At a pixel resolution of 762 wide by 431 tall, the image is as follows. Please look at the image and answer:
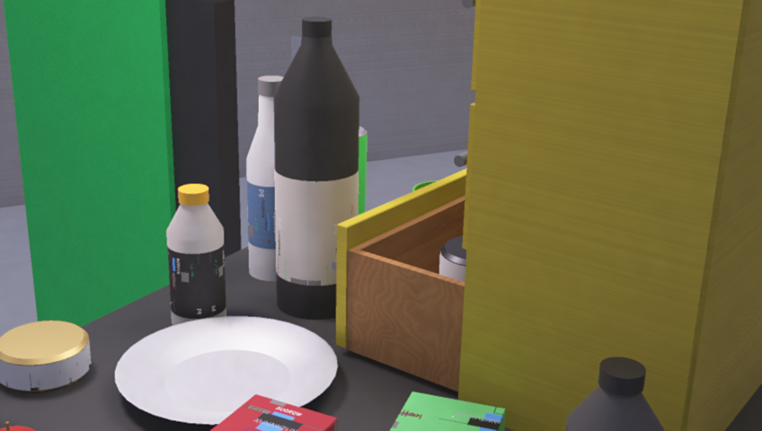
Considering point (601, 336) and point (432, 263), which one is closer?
point (601, 336)

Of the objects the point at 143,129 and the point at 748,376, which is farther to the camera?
the point at 143,129

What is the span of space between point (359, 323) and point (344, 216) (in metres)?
0.126

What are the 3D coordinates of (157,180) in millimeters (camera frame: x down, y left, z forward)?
(-79, 494, 2214)

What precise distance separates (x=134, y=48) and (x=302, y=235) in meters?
1.250

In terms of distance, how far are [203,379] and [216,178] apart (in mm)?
1240

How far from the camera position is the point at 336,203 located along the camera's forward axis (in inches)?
40.33

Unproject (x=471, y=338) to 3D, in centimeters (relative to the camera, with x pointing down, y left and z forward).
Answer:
(10.7, -7.9, 87.1)

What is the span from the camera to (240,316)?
3.360 ft

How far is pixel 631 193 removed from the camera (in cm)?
74.4

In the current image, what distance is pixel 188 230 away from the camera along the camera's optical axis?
997mm

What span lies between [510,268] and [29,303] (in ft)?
8.997

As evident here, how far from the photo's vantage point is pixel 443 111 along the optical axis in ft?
16.064

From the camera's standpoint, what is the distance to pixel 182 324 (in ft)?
3.294

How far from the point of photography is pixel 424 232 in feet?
3.414

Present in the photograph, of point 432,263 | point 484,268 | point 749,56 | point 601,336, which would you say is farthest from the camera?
point 432,263

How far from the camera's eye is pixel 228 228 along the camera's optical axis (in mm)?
2192
